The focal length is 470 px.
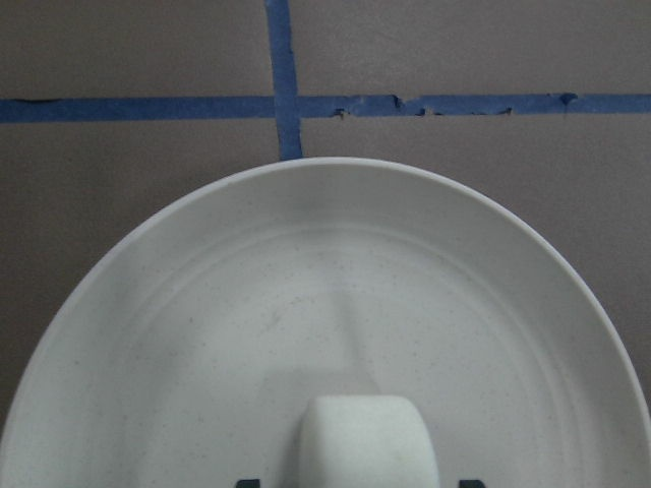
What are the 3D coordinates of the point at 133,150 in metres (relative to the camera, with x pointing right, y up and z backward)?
(-0.073, 0.037, -0.180)

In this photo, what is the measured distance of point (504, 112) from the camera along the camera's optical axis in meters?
0.209

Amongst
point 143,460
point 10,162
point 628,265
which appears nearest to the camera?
point 143,460

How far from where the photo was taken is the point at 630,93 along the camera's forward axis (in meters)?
0.222

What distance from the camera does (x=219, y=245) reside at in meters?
0.162

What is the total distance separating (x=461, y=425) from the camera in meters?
0.169

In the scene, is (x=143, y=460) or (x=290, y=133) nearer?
(x=143, y=460)

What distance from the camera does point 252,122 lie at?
190mm

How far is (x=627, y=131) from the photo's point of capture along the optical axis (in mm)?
216

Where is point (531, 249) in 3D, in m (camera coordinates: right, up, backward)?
(0.074, -0.001, -0.170)

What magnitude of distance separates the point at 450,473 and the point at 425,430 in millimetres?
24

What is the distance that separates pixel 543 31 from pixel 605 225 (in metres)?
0.097

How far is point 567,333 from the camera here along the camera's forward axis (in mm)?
170

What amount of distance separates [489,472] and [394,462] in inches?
1.85

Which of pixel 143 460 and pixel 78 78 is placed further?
pixel 78 78

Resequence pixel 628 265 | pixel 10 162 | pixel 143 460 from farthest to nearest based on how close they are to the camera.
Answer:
pixel 628 265, pixel 10 162, pixel 143 460

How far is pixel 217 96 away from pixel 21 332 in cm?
11.2

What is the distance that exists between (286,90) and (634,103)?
163mm

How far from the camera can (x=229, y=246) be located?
16.4 centimetres

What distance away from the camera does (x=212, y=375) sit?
16.1 centimetres

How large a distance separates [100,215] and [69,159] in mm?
25

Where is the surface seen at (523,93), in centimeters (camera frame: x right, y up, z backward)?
(8.9, 6.9, -21.3)
